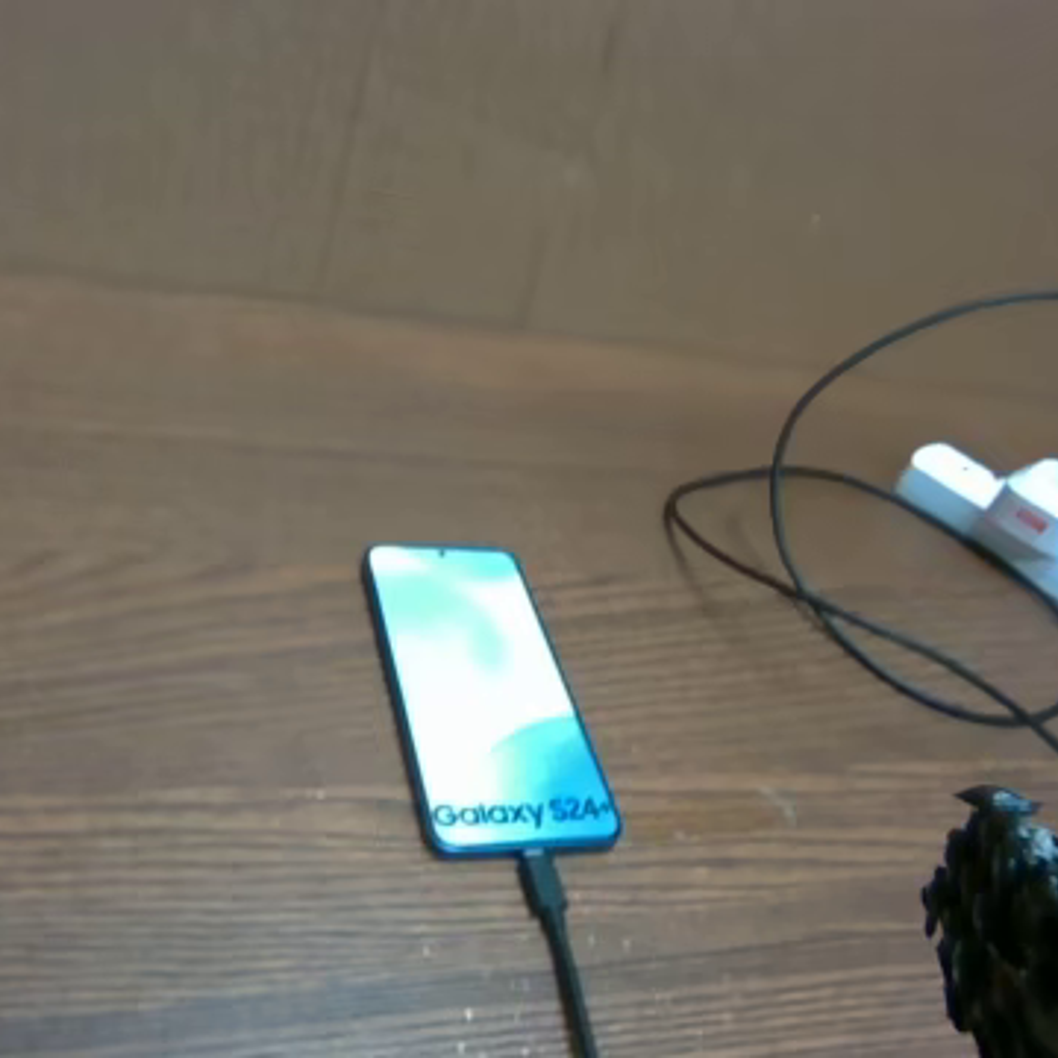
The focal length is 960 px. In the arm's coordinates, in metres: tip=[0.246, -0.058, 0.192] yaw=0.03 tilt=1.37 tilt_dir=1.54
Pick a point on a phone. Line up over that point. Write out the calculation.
Phone: pixel (501, 759)
Going straight down, the gripper lands: below the picture
Offset right in the picture ≈ 0.084 m
Offset up in the picture ≈ 0.179 m
Picture right, in the arm's axes = (cos(yaw), sin(yaw)) = (cos(0.03), sin(0.03)) = (1.000, 0.030)
Picture up, in the arm's axes = (-sin(yaw), cos(yaw)) = (-0.030, 1.000)
Move = offset right * picture right + offset up * picture up = 0.084 * (1.000, 0.030) + 0.179 * (-0.030, 1.000) = (0.079, 0.182) m
Target = tip + move = (0.246, -0.058) + (0.079, 0.182) = (0.325, 0.124) m
Distance to move = sqrt(0.079^2 + 0.182^2) = 0.198 m
Lined up already (within 0.02 m)? 0.198 >= 0.02, so no
